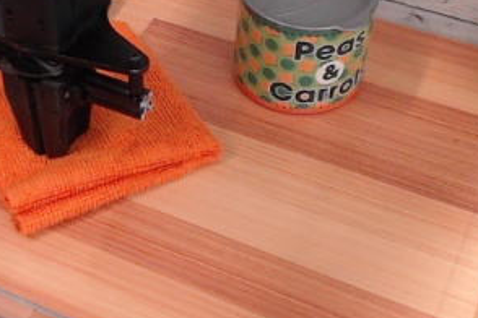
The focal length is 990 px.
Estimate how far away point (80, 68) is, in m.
0.43
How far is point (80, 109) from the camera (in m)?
0.44
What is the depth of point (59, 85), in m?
0.43
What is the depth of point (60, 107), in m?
0.44
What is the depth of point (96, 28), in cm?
43.3
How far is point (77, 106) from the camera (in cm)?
43.8
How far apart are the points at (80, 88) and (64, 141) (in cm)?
3.0
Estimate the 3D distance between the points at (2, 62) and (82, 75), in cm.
3.8
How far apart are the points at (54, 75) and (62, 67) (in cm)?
0.8
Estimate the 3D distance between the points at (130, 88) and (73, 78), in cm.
2.7
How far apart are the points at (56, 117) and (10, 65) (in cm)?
3.1
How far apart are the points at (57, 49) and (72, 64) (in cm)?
1.5
